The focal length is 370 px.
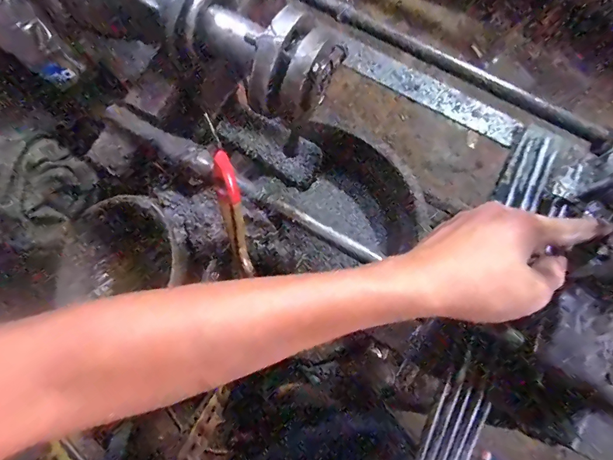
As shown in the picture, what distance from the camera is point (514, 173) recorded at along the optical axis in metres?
0.40

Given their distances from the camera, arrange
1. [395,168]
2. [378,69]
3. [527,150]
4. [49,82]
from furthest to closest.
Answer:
1. [395,168]
2. [378,69]
3. [527,150]
4. [49,82]

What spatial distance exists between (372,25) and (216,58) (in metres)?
0.16

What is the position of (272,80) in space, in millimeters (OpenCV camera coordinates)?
(-27, -118, 291)

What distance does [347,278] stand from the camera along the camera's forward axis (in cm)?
23.8

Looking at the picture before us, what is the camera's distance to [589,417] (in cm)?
29.2

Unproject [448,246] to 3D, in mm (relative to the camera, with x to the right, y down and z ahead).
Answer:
(97, 11, 252)

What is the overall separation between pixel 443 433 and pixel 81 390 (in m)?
0.30

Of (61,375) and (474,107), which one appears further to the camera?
(474,107)

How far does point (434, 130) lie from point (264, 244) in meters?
0.90

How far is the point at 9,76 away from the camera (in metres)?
0.34

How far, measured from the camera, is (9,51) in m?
0.33

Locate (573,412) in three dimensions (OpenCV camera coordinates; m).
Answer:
(0.216, 0.148, 0.298)

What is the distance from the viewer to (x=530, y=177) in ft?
1.28

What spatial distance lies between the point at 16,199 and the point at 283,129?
0.29 m

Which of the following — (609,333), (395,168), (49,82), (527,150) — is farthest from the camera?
(395,168)

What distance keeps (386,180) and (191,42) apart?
61.5 centimetres

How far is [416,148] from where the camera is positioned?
110.0 cm

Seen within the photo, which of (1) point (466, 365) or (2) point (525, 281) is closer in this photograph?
(2) point (525, 281)

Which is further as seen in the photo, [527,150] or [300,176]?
[300,176]

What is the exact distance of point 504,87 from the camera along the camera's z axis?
1.124 feet

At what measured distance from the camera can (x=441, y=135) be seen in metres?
1.07

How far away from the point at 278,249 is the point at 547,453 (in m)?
0.31
